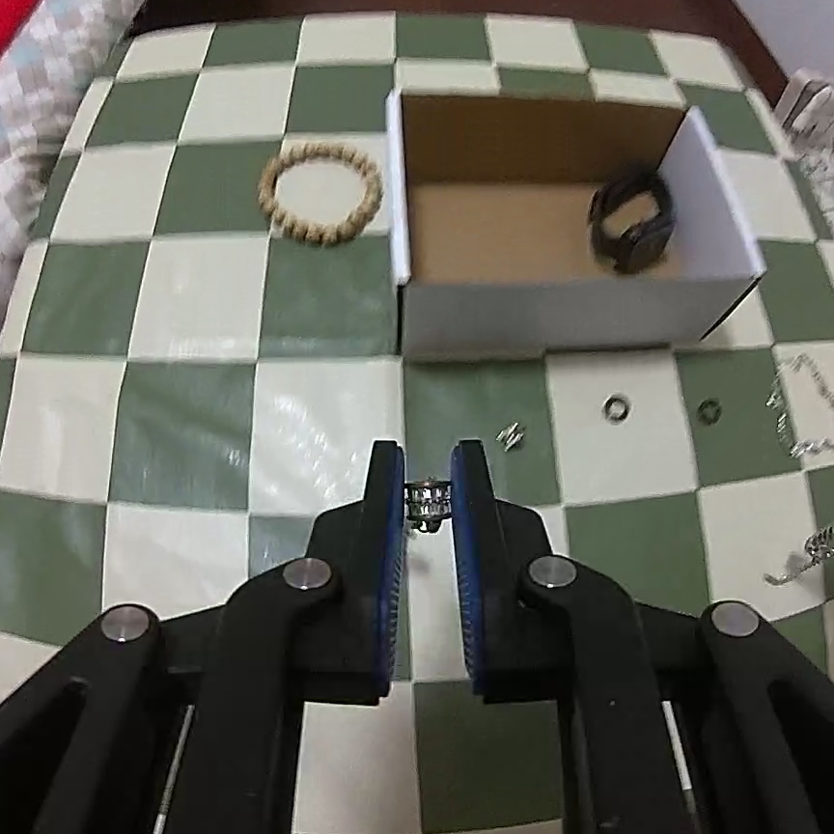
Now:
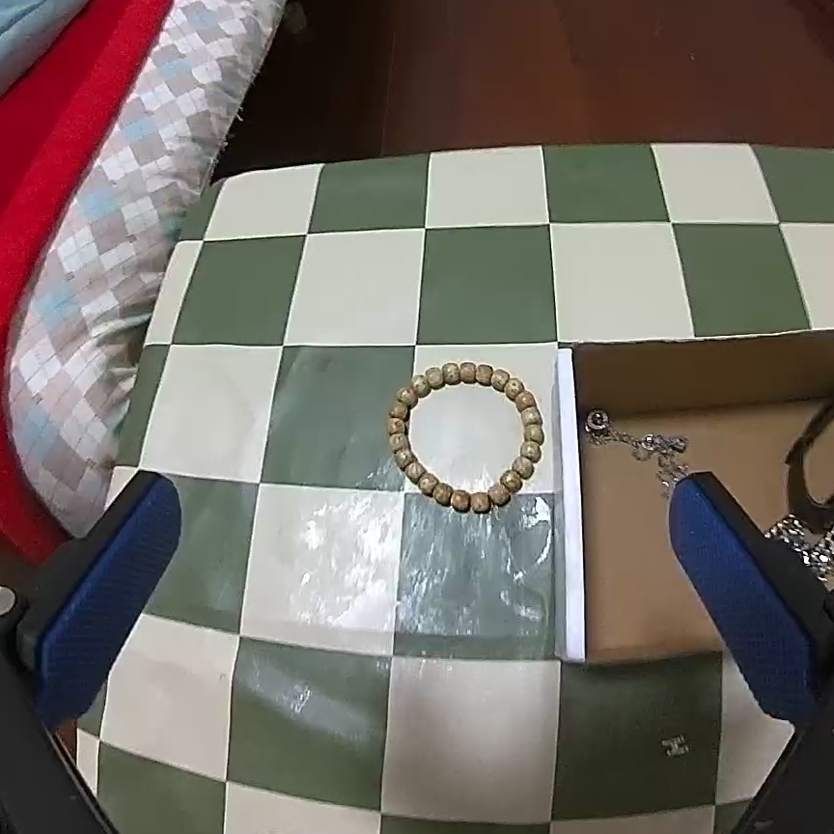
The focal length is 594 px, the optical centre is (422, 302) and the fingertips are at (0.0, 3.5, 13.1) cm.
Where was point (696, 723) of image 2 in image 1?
[530, 419]
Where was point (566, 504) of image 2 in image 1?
[394, 206]
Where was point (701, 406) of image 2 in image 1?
[520, 177]
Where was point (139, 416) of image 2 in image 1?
[51, 206]
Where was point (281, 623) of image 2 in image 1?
[163, 348]
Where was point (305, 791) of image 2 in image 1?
[180, 500]
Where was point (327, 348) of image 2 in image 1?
[212, 144]
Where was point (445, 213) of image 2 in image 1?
[312, 54]
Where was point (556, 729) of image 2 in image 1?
[401, 411]
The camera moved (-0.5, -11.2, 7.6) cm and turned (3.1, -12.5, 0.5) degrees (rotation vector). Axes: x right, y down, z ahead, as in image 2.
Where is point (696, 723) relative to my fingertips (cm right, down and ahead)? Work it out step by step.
In image 1: (530, 419)
Lens distortion: too large to triangulate
Depth: about 19.1 cm
Right of the camera: about 12.0 cm
Down from the camera: about 18.5 cm
From the fingertips = (right, down, depth) - fingertips = (12.0, 18.5, 19.1) - (0.0, 3.5, 13.1) = (12.0, 15.0, 6.0) cm
Would the fingertips close on that exact spot? no
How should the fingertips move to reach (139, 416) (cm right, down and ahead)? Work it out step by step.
In image 1: (51, 206)
Lens distortion: too large to triangulate
Depth: about 31.5 cm
Right of the camera: about -16.6 cm
Down from the camera: about 6.7 cm
From the fingertips = (right, down, depth) - fingertips = (-16.6, 6.7, 31.5) - (0.0, 3.5, 13.1) = (-16.6, 3.2, 18.4) cm
Would the fingertips close on that exact spot? no
